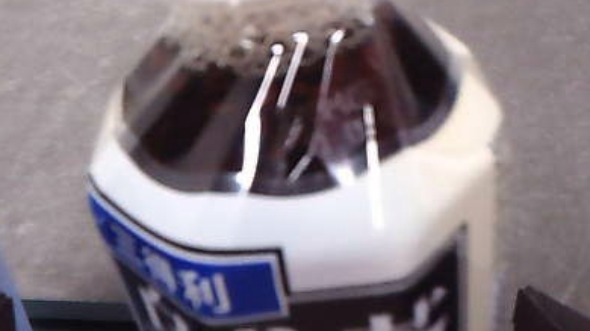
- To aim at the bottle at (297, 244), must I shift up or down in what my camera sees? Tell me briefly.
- Up.
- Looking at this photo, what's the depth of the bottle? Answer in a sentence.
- I'd estimate 3.1 inches.
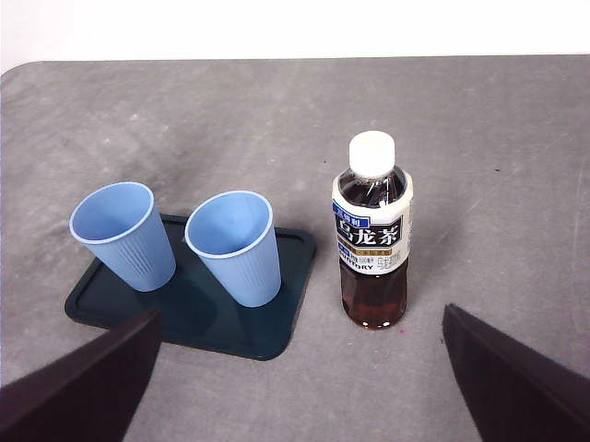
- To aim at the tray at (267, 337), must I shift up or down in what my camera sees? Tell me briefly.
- Down.
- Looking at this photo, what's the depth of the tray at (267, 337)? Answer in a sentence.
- I'd estimate 16.2 inches.
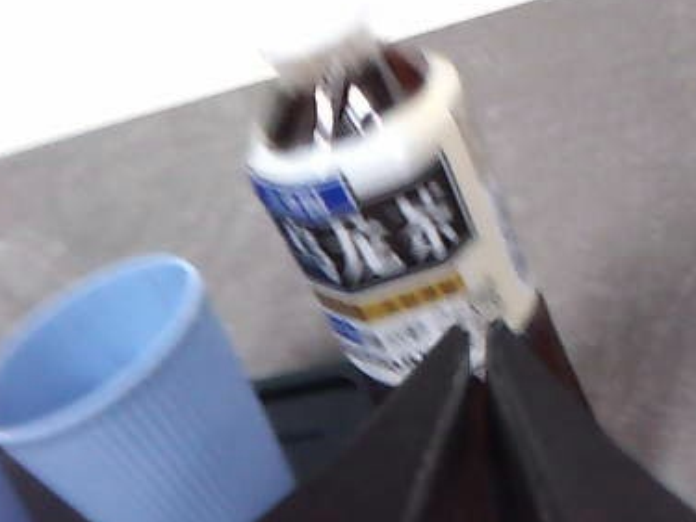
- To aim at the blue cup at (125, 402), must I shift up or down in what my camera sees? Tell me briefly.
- Down.
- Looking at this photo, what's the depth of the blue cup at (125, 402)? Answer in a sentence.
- I'd estimate 10.2 inches.
